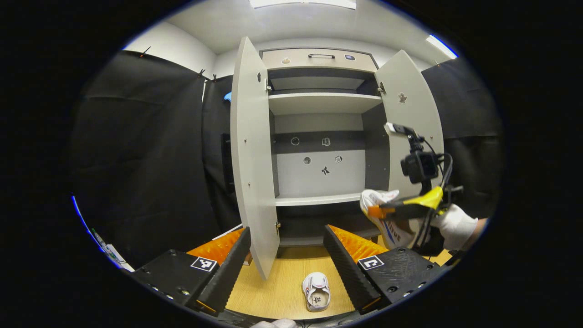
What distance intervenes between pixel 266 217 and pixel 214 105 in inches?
39.80

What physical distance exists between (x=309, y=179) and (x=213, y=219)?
0.800 m

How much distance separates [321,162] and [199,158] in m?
0.808

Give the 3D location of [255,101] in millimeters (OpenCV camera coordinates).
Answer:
(-89, -187, 332)

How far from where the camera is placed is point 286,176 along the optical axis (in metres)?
0.759

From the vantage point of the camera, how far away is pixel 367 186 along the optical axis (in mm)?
700

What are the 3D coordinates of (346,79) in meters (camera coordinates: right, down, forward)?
(0.264, -0.462, 0.539)

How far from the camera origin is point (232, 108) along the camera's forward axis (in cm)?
23.2

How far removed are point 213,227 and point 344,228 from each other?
0.926m

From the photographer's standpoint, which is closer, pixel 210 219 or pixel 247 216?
pixel 247 216

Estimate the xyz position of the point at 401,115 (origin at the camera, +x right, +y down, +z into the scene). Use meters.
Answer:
(0.365, -0.190, 0.346)

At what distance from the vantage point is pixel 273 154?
0.664 metres

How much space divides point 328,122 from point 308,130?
4.56 inches

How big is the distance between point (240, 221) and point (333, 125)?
39.02 inches

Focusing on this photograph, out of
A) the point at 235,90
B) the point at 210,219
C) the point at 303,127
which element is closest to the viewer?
the point at 235,90

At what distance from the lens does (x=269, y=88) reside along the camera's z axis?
1.464 feet

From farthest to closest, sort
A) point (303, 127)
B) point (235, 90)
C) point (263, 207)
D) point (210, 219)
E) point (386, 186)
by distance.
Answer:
point (210, 219)
point (303, 127)
point (386, 186)
point (263, 207)
point (235, 90)

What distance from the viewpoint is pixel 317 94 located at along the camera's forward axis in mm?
458

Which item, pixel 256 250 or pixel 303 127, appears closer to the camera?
pixel 256 250

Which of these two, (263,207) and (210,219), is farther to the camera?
(210,219)

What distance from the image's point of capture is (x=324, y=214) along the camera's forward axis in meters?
0.708

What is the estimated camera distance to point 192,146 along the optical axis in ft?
2.669

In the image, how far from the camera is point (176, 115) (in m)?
0.657
